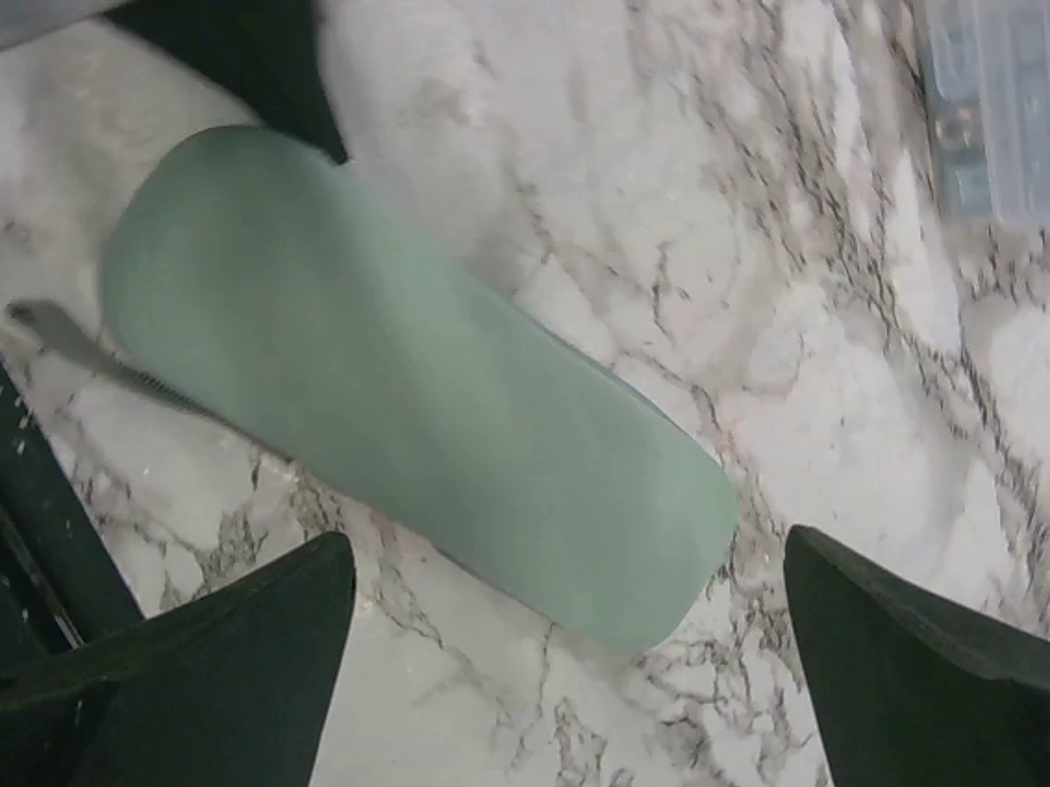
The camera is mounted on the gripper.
So how long's the mint-green case?
A. 18.0 cm B. 11.8 cm C. 7.8 cm D. 27.4 cm
-> A.
What does the mint-green case measure across?
A. 12.9 cm B. 6.5 cm
-> B.
